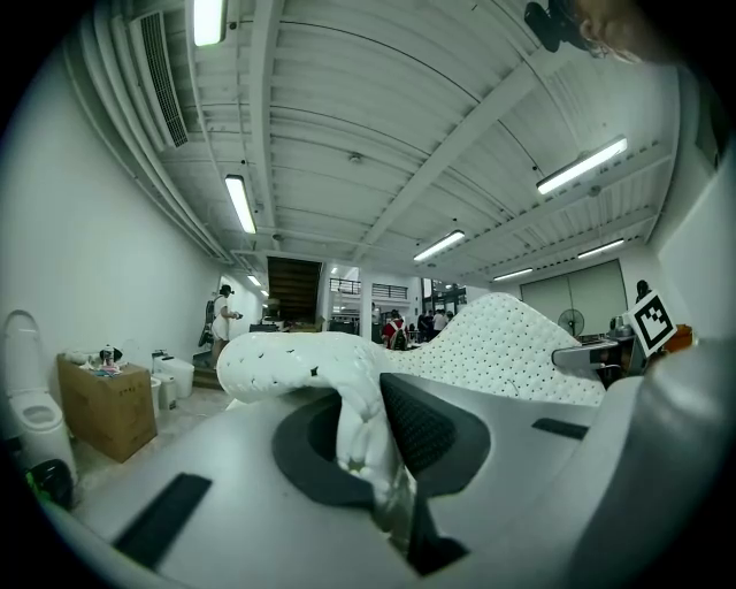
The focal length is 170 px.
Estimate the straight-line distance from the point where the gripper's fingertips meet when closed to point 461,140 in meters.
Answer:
1.878

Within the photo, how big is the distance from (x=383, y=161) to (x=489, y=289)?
4.777 m

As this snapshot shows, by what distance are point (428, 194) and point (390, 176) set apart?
0.588 m

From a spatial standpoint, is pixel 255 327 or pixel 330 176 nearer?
pixel 330 176

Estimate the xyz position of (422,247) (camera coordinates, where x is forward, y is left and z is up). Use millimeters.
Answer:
(3517, -1090, 947)

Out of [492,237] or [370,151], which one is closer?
[370,151]

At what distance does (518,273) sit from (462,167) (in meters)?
3.725

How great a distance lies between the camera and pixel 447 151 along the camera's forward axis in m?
1.271

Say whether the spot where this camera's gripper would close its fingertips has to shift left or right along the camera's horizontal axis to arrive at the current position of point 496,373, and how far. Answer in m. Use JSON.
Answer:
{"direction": "right", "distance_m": 0.179}

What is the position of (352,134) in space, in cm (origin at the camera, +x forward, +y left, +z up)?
(126.0, 17.0, 145.9)

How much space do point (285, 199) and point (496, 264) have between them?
5.065m

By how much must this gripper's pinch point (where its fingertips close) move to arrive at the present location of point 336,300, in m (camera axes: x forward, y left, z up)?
(4.102, 0.858, -0.147)

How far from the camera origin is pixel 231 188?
53.10 inches

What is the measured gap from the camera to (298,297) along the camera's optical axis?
4409 mm

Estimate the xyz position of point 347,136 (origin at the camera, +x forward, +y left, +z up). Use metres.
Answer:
(1.284, 0.215, 1.458)

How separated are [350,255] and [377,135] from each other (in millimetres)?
2752

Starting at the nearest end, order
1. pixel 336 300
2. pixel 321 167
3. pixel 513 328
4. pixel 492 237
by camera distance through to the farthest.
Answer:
pixel 513 328, pixel 321 167, pixel 492 237, pixel 336 300

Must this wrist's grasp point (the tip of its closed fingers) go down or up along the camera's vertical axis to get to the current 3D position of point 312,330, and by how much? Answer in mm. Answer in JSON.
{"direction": "down", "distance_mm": 693}

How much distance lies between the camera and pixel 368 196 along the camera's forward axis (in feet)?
6.983

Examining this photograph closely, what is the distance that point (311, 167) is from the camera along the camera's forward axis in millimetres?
1624

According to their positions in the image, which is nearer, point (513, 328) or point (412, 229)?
point (513, 328)

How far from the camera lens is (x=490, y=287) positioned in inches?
183.76

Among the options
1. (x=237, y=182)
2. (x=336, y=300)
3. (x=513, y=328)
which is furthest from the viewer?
(x=336, y=300)

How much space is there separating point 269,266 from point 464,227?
417.6 centimetres

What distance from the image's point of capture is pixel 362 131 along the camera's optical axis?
1.240m

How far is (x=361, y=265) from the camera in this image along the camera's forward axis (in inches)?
155.92

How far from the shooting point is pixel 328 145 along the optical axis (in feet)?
4.507
